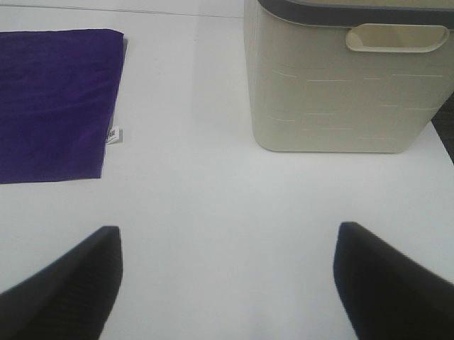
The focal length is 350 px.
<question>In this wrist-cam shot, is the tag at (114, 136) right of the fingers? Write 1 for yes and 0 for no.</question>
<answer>0</answer>
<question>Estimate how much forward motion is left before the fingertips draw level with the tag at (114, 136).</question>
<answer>The tag at (114, 136): 355 millimeters.</answer>
